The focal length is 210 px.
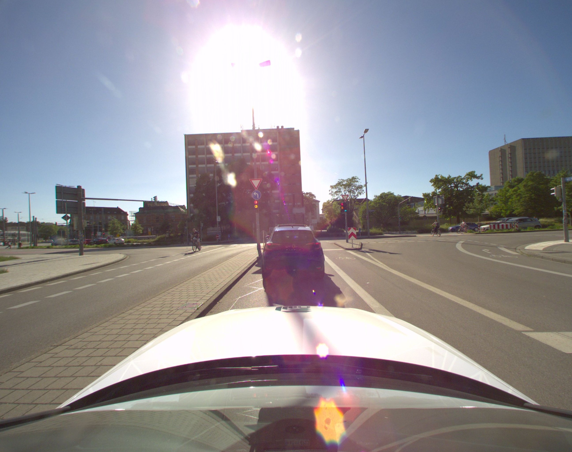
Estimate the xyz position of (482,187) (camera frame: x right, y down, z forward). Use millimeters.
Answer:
(37511, -7097, 41810)

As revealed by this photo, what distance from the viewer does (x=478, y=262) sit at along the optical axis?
8.16m

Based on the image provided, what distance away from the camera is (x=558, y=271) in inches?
252

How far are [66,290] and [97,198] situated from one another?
1928 cm

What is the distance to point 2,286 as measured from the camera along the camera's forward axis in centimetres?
681

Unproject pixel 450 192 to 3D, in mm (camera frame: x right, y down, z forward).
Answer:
(32474, -6441, 43199)

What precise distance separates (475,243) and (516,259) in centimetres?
591

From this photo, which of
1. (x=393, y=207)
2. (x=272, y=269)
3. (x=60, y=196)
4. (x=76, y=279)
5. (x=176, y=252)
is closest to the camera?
(x=272, y=269)

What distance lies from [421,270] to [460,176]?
52.8 m

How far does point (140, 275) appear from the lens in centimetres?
744

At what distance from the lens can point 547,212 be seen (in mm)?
46258

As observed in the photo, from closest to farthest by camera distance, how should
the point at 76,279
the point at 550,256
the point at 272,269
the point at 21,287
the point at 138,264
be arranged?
the point at 272,269
the point at 21,287
the point at 76,279
the point at 550,256
the point at 138,264

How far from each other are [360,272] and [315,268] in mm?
1917

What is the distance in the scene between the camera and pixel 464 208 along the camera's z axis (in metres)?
41.5

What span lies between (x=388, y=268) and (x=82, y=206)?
25751 mm

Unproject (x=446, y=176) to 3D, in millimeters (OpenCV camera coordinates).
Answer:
(33865, -10356, 46457)

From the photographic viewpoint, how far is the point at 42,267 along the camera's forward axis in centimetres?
1196

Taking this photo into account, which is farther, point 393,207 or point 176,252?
point 393,207

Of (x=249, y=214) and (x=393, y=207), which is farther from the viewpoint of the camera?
(x=249, y=214)

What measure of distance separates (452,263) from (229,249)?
1410 cm

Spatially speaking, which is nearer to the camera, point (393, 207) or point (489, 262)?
point (489, 262)

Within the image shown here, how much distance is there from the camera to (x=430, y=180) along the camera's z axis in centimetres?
4780

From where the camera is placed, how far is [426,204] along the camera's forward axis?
170 feet
